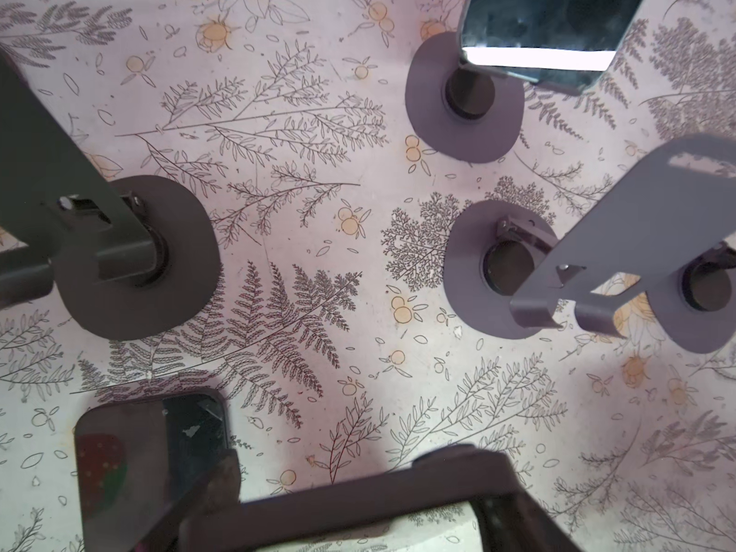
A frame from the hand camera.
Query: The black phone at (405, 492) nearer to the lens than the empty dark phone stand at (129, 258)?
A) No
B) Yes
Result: B
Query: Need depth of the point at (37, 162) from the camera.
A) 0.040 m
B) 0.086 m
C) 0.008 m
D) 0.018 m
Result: B
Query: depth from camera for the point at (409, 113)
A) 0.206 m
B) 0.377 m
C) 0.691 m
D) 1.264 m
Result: A
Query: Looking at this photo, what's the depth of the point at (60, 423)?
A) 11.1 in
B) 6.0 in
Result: B
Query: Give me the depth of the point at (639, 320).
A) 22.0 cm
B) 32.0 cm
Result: A
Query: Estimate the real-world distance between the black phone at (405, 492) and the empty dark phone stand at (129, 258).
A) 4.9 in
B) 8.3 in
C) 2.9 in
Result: A
